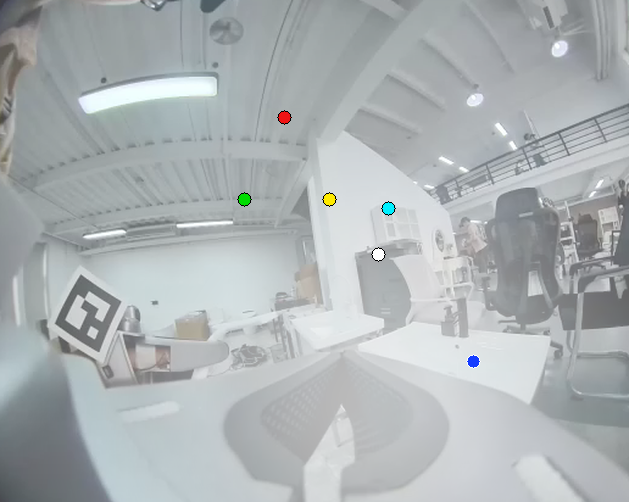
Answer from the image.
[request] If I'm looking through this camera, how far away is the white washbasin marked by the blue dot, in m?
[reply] 0.40
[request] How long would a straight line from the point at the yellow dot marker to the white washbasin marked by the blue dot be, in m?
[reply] 1.71
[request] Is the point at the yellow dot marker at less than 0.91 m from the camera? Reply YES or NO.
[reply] NO
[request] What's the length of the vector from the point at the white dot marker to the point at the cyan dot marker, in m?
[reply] 1.73
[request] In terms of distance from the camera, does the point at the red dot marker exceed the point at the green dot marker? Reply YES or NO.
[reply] NO
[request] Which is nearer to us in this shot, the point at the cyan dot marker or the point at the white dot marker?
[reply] point at the white dot marker
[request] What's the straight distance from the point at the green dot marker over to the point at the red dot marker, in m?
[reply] 2.24
